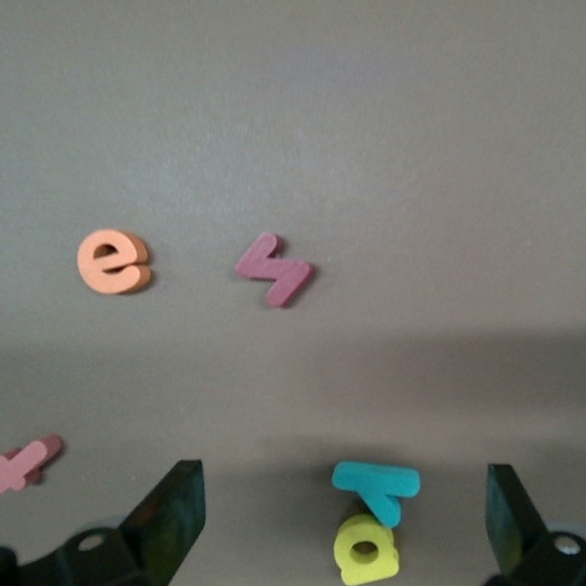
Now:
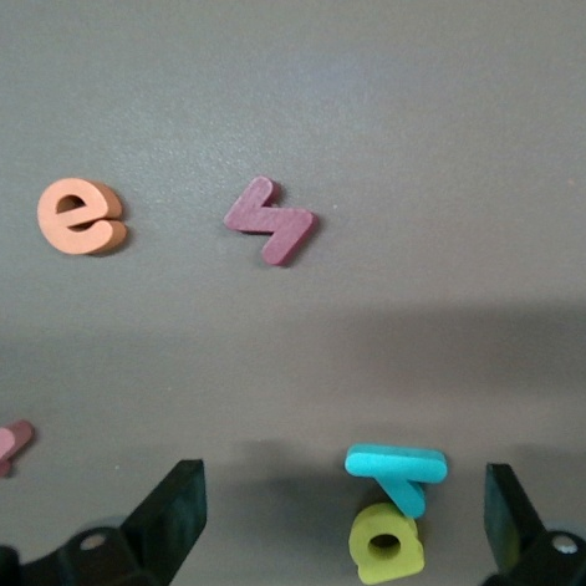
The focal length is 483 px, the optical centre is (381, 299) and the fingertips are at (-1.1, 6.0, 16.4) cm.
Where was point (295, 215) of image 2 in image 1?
[295, 266]
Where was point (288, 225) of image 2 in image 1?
[288, 274]
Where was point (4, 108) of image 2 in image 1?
[53, 169]
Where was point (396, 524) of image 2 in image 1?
[375, 532]
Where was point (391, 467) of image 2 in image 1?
[372, 483]
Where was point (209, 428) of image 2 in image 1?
[215, 444]
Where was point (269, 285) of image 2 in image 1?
[271, 323]
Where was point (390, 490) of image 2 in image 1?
[370, 503]
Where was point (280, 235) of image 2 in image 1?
[282, 282]
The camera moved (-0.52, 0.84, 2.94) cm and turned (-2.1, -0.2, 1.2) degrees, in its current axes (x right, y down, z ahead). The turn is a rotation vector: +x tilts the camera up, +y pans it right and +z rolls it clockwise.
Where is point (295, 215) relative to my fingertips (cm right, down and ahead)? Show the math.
In image 1: (295, 266)
Lens distortion: small
Without the rotation = (295, 266) rotated by (2.1, 0.2, -1.2) degrees = (296, 250)
Disparity in y = 250 − 215 = 35 px
Pixels from centre = 250 − 299 = -49 px
Depth = (focal length × move down − pixels from centre × move ahead) ÷ disparity = (483 × 0.84 − (-49) × 2.94) ÷ 35 = (405.72 − (-144.06)) ÷ 35 = 549.78 ÷ 35 = 15.7 cm
Right of the camera = (x − centre x) × depth ÷ focal length = (295 − 381) × 15.7 ÷ 483 = -2.8 cm
Down from the camera = (y − centre y) × depth ÷ focal length = (215 − 299) × 15.7 ÷ 483 = -2.7 cm
From the fingertips = (right, down, depth) − fingertips = (-2.8, -2.7, 15.7) − (-1.1, 6.0, 16.4) = (-1.7, -8.7, -0.7) cm
Would the fingertips close on that exact spot? no
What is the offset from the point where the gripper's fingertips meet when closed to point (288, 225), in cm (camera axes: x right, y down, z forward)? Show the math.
In image 1: (288, 274)
Lens distortion: small
Without the rotation = (288, 274) rotated by (2.1, 0.2, -1.2) degrees = (289, 258)
Disparity in y = 258 − 225 = 33 px
Pixels from centre = 258 − 299 = -41 px
Depth = (focal length × move down − pixels from centre × move ahead) ÷ disparity = (483 × 0.84 − (-41) × 2.94) ÷ 33 = (405.72 − (-120.54)) ÷ 33 = 526.26 ÷ 33 = 15.9 cm
Right of the camera = (x − centre x) × depth ÷ focal length = (288 − 381) × 15.9 ÷ 483 = -3.1 cm
Down from the camera = (y − centre y) × depth ÷ focal length = (225 − 299) × 15.9 ÷ 483 = -2.4 cm
From the fingertips = (right, down, depth) − fingertips = (-3.1, -2.4, 15.9) − (-1.1, 6.0, 16.4) = (-2.0, -8.4, -0.5) cm
Would the fingertips close on that exact spot? no
